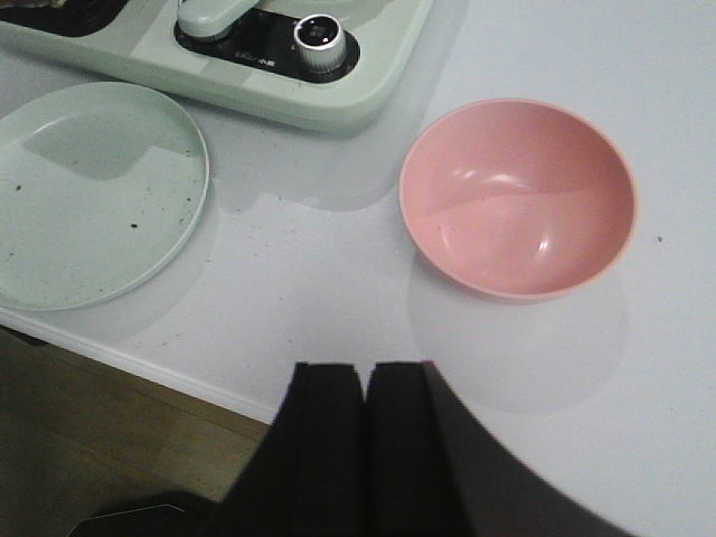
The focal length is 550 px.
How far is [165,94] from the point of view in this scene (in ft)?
1.406

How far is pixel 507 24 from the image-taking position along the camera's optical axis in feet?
1.484

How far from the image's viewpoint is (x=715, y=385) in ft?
1.057

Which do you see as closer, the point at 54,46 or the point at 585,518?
the point at 585,518

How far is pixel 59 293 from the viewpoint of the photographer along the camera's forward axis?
1.206ft

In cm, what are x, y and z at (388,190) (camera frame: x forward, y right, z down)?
(39.3, 2.4, -4.6)

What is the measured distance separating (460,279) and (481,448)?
221 mm

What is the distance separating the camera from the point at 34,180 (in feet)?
1.341

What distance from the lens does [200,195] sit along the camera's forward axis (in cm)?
39.3

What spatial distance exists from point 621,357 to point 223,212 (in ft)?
0.904

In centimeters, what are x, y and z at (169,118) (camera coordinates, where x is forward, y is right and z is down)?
(41.7, -13.9, -10.3)

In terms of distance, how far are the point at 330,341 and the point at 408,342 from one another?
49mm

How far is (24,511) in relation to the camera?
3.437 feet

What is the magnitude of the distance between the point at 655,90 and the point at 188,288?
1.209 feet

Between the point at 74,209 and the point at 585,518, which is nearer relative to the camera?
the point at 585,518

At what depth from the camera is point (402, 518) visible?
74 millimetres

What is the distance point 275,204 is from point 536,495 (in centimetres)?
33.7

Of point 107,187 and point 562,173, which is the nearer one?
point 562,173

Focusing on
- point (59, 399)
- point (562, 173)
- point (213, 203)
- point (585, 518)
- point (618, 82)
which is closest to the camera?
point (585, 518)

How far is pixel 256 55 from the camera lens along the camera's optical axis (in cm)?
37.2

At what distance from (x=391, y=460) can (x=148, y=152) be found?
379 mm

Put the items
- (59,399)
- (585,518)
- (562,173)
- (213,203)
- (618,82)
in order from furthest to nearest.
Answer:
1. (59,399)
2. (618,82)
3. (213,203)
4. (562,173)
5. (585,518)

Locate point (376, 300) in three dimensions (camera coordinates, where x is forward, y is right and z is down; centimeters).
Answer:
(35.9, 1.4, 2.9)
